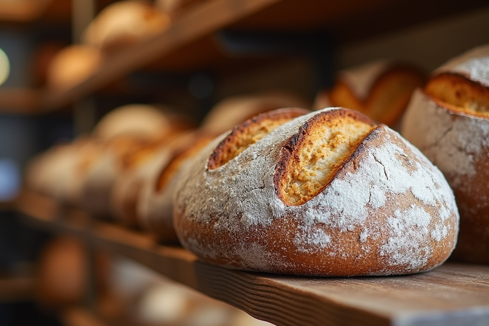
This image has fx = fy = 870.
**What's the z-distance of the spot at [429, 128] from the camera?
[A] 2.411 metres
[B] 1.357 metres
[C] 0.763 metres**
C

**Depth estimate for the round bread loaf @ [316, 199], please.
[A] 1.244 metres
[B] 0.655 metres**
B

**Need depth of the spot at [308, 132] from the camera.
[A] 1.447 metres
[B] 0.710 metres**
B

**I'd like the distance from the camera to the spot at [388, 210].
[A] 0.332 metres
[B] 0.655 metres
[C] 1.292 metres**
B

